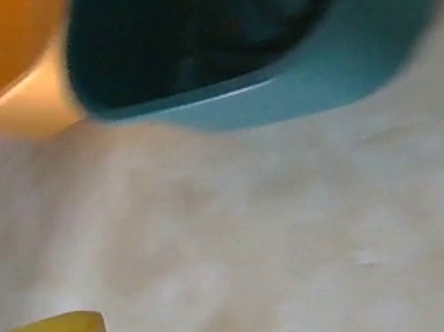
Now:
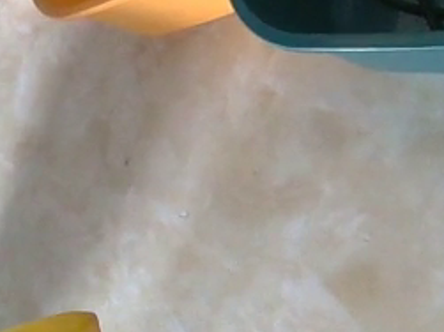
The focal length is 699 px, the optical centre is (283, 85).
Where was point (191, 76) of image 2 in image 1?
[77, 171]
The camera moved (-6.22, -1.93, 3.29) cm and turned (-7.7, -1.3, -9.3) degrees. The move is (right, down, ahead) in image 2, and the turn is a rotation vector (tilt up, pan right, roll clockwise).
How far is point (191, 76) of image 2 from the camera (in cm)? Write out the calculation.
In image 1: (77, 171)
Lens distortion: small
Without the rotation = (77, 171) rotated by (7.7, 1.3, 9.3) degrees = (91, 44)
Shift in x = 91 − 191 = -100 px
Pixels from centre = 91 − 283 = -192 px
Depth = (focal length × move right − pixels from centre × move ahead) / shift = (699 × (-6.22) − (-192) × 3.29) / (-100) = (-4347.78 − (-631.68)) / (-100) = -3716.1 / (-100) = 37.2 cm
